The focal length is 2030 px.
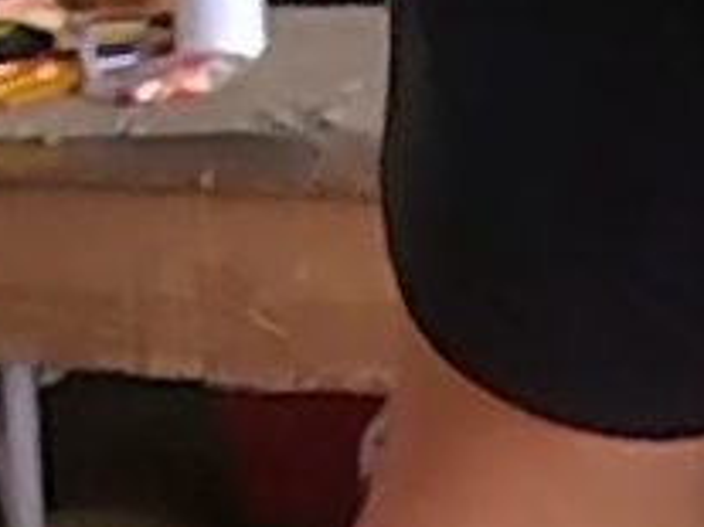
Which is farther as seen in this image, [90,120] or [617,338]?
[90,120]

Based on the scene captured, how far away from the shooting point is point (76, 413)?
2280 mm

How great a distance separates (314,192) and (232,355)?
183mm

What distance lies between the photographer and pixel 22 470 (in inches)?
87.37

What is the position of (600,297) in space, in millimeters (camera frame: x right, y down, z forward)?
(39, 5, 317)

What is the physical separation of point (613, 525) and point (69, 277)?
1321 mm

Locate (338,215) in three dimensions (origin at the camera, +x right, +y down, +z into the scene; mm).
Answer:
(-9, -33, 1393)

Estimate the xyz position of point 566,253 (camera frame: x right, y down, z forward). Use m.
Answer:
(0.034, -0.002, 0.320)

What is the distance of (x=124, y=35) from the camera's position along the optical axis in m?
1.663

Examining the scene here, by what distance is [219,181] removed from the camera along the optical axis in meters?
1.432

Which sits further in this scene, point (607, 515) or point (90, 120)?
point (90, 120)

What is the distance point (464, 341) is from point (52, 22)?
4.768 feet

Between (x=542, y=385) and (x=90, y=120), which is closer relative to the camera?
(x=542, y=385)

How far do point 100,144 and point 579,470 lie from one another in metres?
1.131

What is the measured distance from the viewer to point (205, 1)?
1.581 m

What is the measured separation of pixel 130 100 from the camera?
149.5 cm

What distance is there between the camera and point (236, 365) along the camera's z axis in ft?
5.082

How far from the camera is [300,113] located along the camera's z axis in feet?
4.759

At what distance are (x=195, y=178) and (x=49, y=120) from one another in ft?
0.454

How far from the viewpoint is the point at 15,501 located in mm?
2209

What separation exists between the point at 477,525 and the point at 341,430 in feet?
7.387
